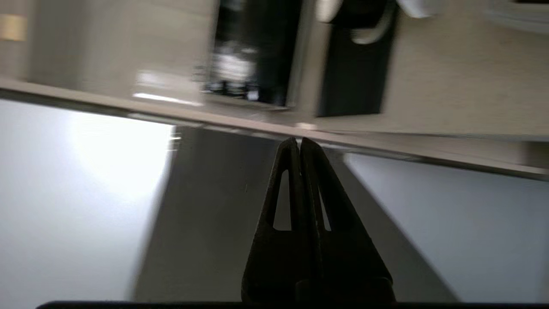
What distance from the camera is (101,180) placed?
532mm

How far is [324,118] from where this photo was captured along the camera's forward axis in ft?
2.229

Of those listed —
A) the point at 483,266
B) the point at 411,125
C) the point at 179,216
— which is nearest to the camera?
the point at 411,125

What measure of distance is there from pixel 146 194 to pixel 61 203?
0.498 feet

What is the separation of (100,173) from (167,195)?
131 millimetres

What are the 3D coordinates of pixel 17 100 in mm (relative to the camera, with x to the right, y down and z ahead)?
(-471, -105, 502)

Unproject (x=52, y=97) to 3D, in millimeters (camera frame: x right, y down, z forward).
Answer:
(-417, -113, 513)

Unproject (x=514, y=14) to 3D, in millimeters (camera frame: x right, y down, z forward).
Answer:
(218, -130, 250)

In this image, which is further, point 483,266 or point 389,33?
point 483,266

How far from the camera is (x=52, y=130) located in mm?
509

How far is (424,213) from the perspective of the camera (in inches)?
29.13

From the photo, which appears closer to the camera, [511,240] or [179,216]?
[179,216]

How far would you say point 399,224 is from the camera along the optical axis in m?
0.726

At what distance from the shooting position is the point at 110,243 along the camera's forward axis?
54.2cm

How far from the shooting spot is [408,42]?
1.471ft

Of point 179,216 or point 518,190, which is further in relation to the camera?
point 518,190

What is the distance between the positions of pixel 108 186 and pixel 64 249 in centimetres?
14.5

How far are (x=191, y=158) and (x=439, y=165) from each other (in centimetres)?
65.5

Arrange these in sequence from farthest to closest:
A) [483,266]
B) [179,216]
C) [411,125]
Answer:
[483,266] > [179,216] > [411,125]

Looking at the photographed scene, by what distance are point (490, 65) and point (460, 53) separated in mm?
52

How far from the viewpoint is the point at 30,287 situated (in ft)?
1.711

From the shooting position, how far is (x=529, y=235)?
84.0 centimetres

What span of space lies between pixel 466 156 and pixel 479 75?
63.3 centimetres
